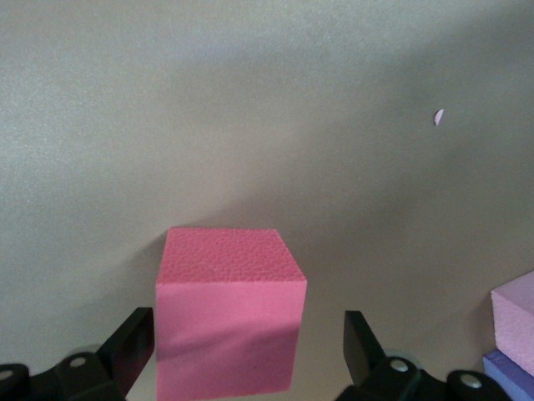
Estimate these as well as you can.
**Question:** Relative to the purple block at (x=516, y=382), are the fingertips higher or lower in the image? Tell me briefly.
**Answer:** The fingertips are higher in the image.

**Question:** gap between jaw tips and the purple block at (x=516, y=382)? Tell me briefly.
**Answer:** 21.7 centimetres, roughly.

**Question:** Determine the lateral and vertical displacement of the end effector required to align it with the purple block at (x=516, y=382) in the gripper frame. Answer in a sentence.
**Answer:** It's 19.2 centimetres right and 7.5 centimetres down in the gripper's frame.

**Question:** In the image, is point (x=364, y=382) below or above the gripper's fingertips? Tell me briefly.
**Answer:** In the image, point (x=364, y=382) is below the gripper's fingertips.

